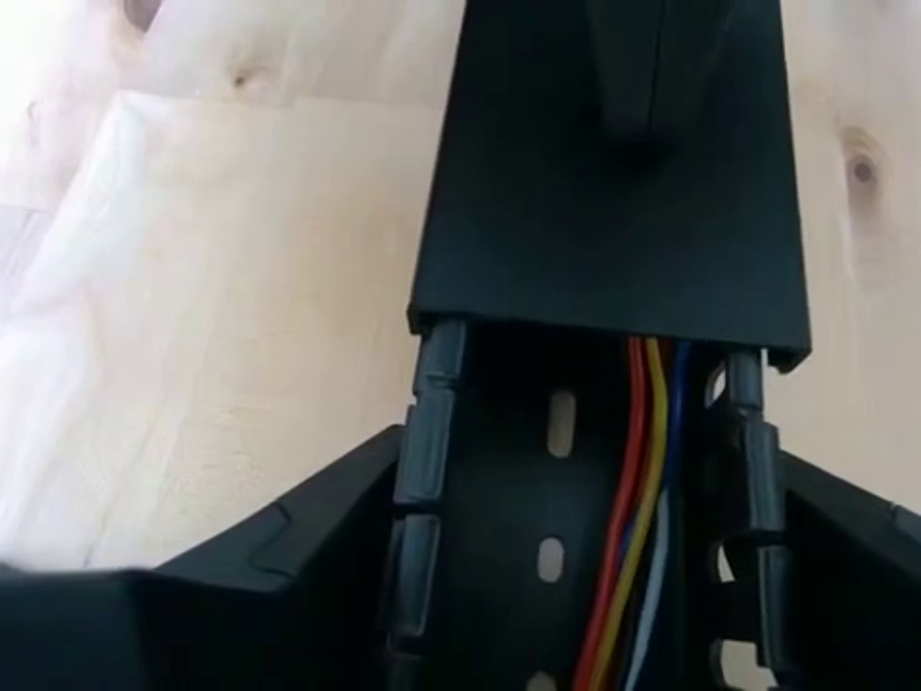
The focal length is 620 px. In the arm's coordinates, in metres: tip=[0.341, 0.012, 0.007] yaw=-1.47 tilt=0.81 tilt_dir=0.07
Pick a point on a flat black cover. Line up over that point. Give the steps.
Flat black cover: at (605, 214)
Spot straight below the gripper: (570, 461)
Offset right in the image ≈ 0.001 m
Offset up in the image ≈ 0.022 m
Image right, in the arm's axes = (cos(yaw), sin(yaw)) = (cos(-1.47), sin(-1.47)) = (0.101, -0.995)
Image up, in the arm's axes = (-sin(yaw), cos(yaw)) = (0.995, 0.101)
Move = offset right * image right + offset up * image up = 0.001 * (0.101, -0.995) + 0.022 * (0.995, 0.101) = (0.022, 0.001) m
Goal = tip + move = (0.341, 0.012) + (0.022, 0.001) = (0.363, 0.013) m
Length of the move = sqrt(0.022^2 + 0.001^2) = 0.022 m
Lined up before moving (within 0.02 m)? 0.022 >= 0.02, so no
